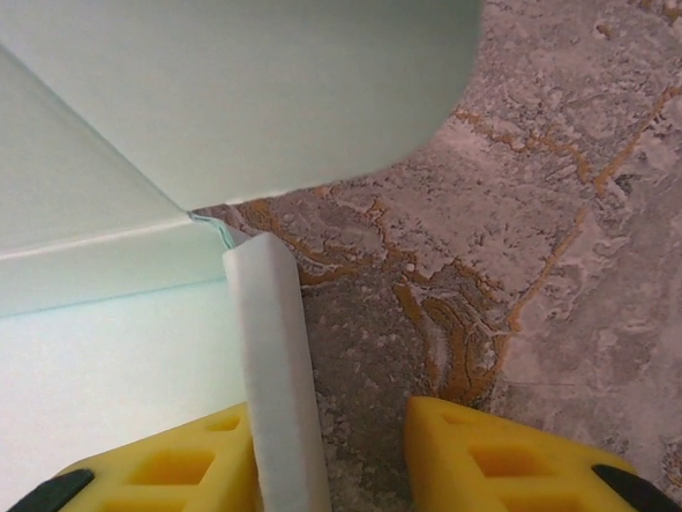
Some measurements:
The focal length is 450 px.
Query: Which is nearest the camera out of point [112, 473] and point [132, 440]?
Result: point [112, 473]
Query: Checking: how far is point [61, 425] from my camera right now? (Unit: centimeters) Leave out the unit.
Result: 10.9
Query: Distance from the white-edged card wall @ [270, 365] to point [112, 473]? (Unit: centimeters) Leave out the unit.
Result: 2.7
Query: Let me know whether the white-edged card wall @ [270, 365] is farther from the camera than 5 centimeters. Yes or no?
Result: yes
